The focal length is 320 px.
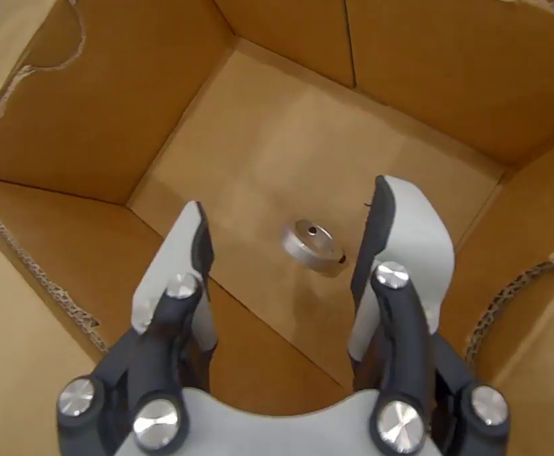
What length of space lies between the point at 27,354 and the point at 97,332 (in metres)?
0.036

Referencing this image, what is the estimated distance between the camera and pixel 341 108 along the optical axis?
0.281 m

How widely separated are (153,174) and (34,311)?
19.9 centimetres

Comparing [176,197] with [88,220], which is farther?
[176,197]

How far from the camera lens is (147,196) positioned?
33.6 centimetres

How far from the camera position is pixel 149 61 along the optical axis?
10.23 inches

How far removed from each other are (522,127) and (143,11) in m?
0.279

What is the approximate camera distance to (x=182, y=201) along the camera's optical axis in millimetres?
324

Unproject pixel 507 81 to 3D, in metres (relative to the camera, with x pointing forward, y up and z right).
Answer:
(0.151, 0.077, 0.121)

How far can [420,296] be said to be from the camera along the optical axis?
84 mm

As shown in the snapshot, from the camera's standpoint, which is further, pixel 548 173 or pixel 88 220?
pixel 88 220

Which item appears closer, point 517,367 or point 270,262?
point 517,367

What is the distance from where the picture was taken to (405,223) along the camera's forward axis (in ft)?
0.292

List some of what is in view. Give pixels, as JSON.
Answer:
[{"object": "small metal ring", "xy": [312, 246]}]

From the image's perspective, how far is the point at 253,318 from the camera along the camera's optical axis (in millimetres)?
283

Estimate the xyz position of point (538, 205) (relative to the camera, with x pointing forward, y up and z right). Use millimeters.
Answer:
(144, 10, 127)

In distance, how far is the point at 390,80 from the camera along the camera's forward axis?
0.226 m

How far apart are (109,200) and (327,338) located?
0.245 m
